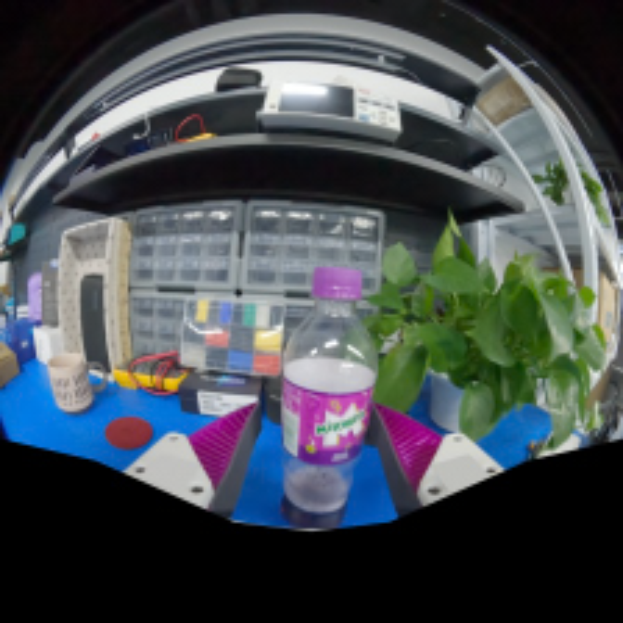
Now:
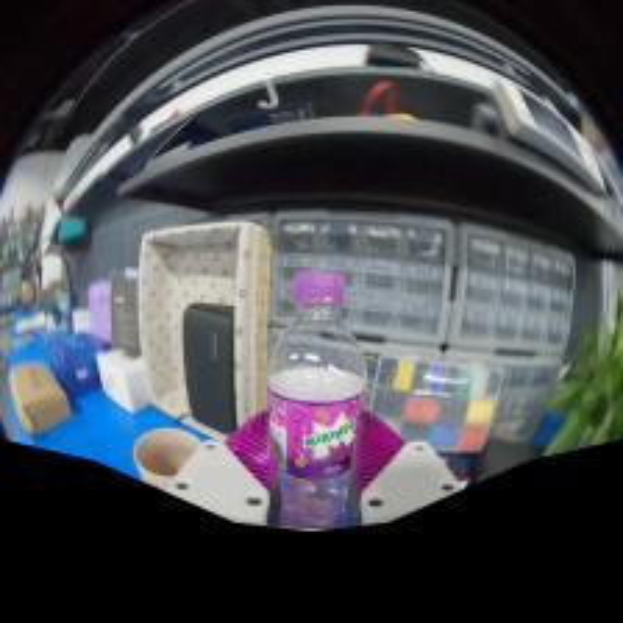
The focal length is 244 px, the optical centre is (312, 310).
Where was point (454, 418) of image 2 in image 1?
[244, 345]
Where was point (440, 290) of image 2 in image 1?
[229, 250]
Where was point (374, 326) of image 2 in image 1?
[187, 281]
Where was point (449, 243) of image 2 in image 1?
[236, 215]
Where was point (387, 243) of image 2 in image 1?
[196, 222]
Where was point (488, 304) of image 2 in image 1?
[270, 256]
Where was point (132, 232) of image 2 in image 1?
[57, 233]
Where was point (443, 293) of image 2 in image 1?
[231, 252]
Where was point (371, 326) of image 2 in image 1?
[186, 281]
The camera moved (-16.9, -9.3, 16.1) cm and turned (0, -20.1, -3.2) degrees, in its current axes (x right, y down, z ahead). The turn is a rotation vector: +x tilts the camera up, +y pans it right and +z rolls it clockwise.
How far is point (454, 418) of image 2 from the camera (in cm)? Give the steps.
In image 1: (244, 345)
Lens distortion: too large to triangulate
Depth by eye ≈ 26.7 cm
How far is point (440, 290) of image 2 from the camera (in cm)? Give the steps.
In image 1: (229, 250)
Lens distortion: too large to triangulate
Depth by eye ≈ 30.5 cm
